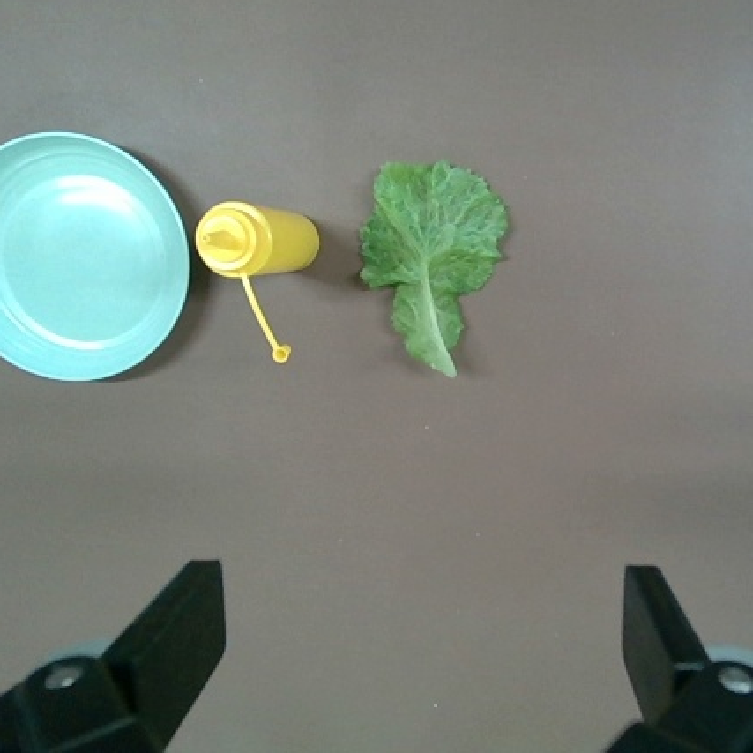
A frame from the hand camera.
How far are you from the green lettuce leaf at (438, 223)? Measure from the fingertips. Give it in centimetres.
My estimate: 40.8 centimetres.
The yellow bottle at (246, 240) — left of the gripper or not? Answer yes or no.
Yes
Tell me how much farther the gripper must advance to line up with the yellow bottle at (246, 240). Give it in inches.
10.3 inches.
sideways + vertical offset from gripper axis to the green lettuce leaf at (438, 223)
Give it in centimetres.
Move the gripper 1.5 centimetres to the left and 10.2 centimetres up.
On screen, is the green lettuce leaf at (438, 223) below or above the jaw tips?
The green lettuce leaf at (438, 223) appears above the jaw tips in the shot.
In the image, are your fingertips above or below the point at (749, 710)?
The fingertips appear above the point at (749, 710) in the image.
